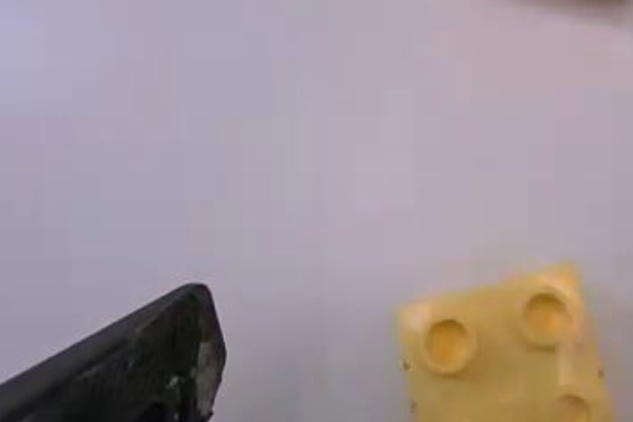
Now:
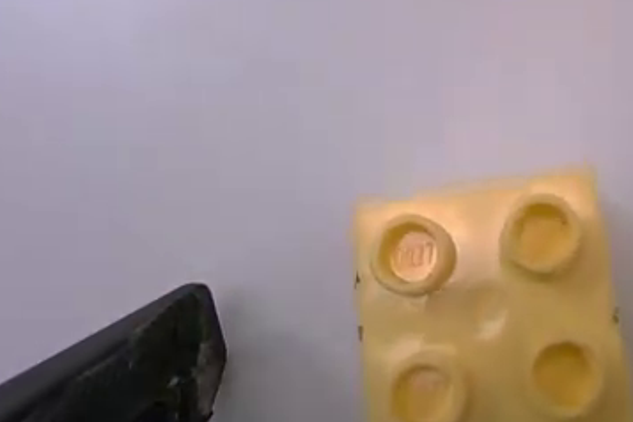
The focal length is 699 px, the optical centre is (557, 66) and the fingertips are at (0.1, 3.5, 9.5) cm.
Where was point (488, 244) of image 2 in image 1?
[503, 330]
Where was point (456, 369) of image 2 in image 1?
out of view
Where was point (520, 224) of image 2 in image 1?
[526, 312]
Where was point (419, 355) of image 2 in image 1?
[462, 420]
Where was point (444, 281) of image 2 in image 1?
[474, 361]
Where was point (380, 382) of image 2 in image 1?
out of view
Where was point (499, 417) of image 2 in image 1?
out of view
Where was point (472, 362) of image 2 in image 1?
[501, 420]
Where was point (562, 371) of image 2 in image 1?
[567, 417]
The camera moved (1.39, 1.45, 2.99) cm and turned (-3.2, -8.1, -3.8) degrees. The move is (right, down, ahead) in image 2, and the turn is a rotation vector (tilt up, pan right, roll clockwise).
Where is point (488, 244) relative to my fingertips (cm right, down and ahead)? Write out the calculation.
Same point in image 1: (503, 330)
Lens distortion: small
With the camera's turn undone = (503, 330) rotated by (3.2, 8.1, 3.8) degrees = (586, 285)
Parallax in x = 586 - 488 = 98 px
Pixels from centre = 586 - 557 = 29 px
Depth = (focal length × move right - pixels from centre × move ahead) / parallax = (699 × 1.39 - 29 × 2.99) / 98 = (971.61 - 86.71) / 98 = 884.9 / 98 = 9.0 cm
Right of the camera = (x - centre x) × depth / focal length = (488 - 557) × 9.0 / 699 = -0.9 cm
Down from the camera = (y - centre y) × depth / focal length = (244 - 66) × 9.0 / 699 = 2.3 cm
Offset = (right, down, depth) - fingertips = (-0.9, 2.3, 9.0) - (0.1, 3.5, 9.5) = (-1.0, -1.2, -0.5) cm
Would closing now pinch that exact spot? maybe
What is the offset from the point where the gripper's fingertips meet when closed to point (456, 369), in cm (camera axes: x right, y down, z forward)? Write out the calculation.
Same point in image 1: out of view, so can't triangulate
Depth by eye ≈ 8.0 cm
Right of the camera = (x - centre x) × depth / focal length = (456 - 557) × 8.0 / 699 = -1.2 cm
Down from the camera = (y - centre y) × depth / focal length = (369 - 66) × 8.0 / 699 = 3.5 cm
Offset = (right, down, depth) - fingertips = (-1.2, 3.5, 8.0) - (0.1, 3.5, 9.5) = (-1.3, 0.0, -1.5) cm
Would closing now pinch that exact spot? yes
